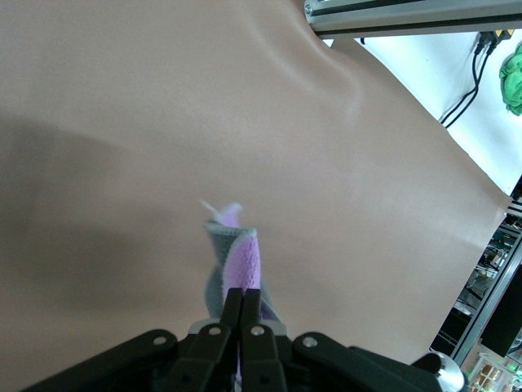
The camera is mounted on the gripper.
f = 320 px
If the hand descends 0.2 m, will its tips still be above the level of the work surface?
yes

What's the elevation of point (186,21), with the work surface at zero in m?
Its height is 0.000 m.

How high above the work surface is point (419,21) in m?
It's 0.185 m up.

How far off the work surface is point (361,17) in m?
It's 0.106 m up.

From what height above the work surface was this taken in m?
The camera is at 0.427 m.

